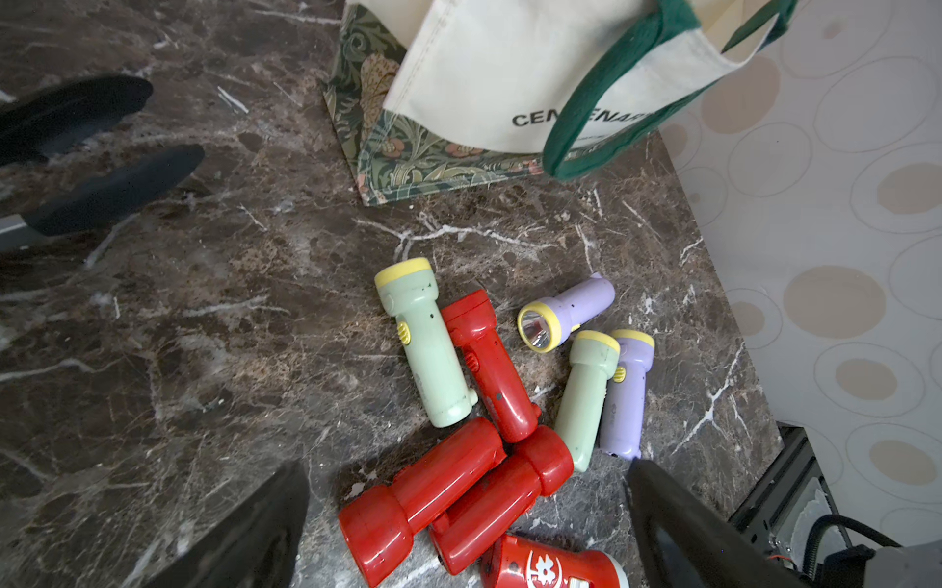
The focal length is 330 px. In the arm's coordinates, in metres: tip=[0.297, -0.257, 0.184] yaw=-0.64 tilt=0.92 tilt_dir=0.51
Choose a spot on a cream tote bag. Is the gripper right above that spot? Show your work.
Cream tote bag: pixel (476, 92)
Where the gripper would land: (355, 443)
Error right in the image ≈ 0.028 m
Error up in the image ≈ 0.194 m
Image right, in the arm's axes = (cos(yaw), sin(yaw)) = (cos(-0.64), sin(-0.64)) = (0.802, -0.597)
Image up, in the arm's axes = (-sin(yaw), cos(yaw)) = (0.597, 0.802)
Move = error right × image right + error up × image up = 0.028 × (0.802, -0.597) + 0.194 × (0.597, 0.802) = (0.138, 0.139) m
New position = tip + move = (0.297, -0.257) + (0.138, 0.139) = (0.435, -0.118) m
Length of the move = √(0.138² + 0.139²) = 0.196 m
Lined up (within 0.02 m)? 0.196 ≥ 0.02, so no
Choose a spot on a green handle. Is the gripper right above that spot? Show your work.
Green handle: pixel (662, 25)
Where the gripper would land: (355, 443)
Error right in the image ≈ 0.070 m
Error up in the image ≈ 0.163 m
Image right, in the arm's axes = (cos(yaw), sin(yaw)) = (cos(-0.64), sin(-0.64)) = (0.802, -0.597)
Image up, in the arm's axes = (-sin(yaw), cos(yaw)) = (0.597, 0.802)
Move = error right × image right + error up × image up = 0.070 × (0.802, -0.597) + 0.163 × (0.597, 0.802) = (0.153, 0.089) m
New position = tip + move = (0.297, -0.257) + (0.153, 0.089) = (0.450, -0.168) m
Length of the move = √(0.153² + 0.089²) = 0.177 m
Lined up (within 0.02 m)? 0.177 ≥ 0.02, so no
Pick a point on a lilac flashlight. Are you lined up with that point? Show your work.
Lilac flashlight: pixel (551, 317)
Where the gripper would land: (355, 443)
Error right in the image ≈ 0.151 m
Error up in the image ≈ 0.096 m
Image right, in the arm's axes = (cos(yaw), sin(yaw)) = (cos(-0.64), sin(-0.64)) = (0.802, -0.597)
Image up, in the arm's axes = (-sin(yaw), cos(yaw)) = (0.597, 0.802)
Move = error right × image right + error up × image up = 0.151 × (0.802, -0.597) + 0.096 × (0.597, 0.802) = (0.178, -0.013) m
New position = tip + move = (0.297, -0.257) + (0.178, -0.013) = (0.475, -0.270) m
Length of the move = √(0.178² + (-0.013)²) = 0.178 m
Lined up (within 0.02 m)? 0.178 ≥ 0.02, so no
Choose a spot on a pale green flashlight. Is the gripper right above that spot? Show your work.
Pale green flashlight: pixel (407, 286)
Where the gripper would land: (355, 443)
Error right in the image ≈ 0.018 m
Error up in the image ≈ 0.102 m
Image right, in the arm's axes = (cos(yaw), sin(yaw)) = (cos(-0.64), sin(-0.64)) = (0.802, -0.597)
Image up, in the arm's axes = (-sin(yaw), cos(yaw)) = (0.597, 0.802)
Move = error right × image right + error up × image up = 0.018 × (0.802, -0.597) + 0.102 × (0.597, 0.802) = (0.075, 0.071) m
New position = tip + move = (0.297, -0.257) + (0.075, 0.071) = (0.372, -0.186) m
Length of the move = √(0.075² + 0.071²) = 0.103 m
Lined up (within 0.02 m)? 0.103 ≥ 0.02, so no
